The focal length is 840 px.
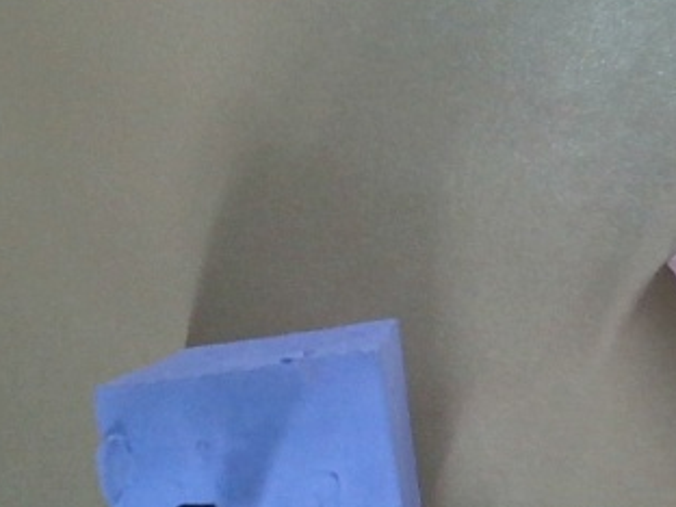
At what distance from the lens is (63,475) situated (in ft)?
0.79

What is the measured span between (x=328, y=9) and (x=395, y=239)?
0.07 metres

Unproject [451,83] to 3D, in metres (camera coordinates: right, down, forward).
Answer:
(0.031, -0.046, 0.227)

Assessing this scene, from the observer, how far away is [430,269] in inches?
8.97

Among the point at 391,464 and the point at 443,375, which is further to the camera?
the point at 443,375

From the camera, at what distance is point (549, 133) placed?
0.22 metres

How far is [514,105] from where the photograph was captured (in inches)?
8.85

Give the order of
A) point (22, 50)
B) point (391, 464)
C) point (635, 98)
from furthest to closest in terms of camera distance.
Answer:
1. point (22, 50)
2. point (635, 98)
3. point (391, 464)

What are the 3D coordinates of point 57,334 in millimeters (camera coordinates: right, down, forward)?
(-75, 22, 241)

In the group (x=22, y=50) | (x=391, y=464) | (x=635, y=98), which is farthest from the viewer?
(x=22, y=50)

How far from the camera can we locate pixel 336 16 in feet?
0.76

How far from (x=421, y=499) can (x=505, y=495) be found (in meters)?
0.02

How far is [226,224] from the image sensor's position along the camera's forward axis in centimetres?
23.5

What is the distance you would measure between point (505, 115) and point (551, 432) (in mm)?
87

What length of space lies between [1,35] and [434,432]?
16.0 cm

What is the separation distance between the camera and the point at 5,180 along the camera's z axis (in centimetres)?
24.2

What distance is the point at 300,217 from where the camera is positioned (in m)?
0.23

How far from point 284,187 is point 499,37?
0.07 metres

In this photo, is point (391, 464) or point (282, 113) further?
point (282, 113)

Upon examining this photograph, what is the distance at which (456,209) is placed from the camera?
0.744ft

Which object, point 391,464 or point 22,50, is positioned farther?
point 22,50

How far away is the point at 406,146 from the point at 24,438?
0.431 ft

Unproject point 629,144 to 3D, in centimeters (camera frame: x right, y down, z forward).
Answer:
(7.9, -3.0, 22.1)
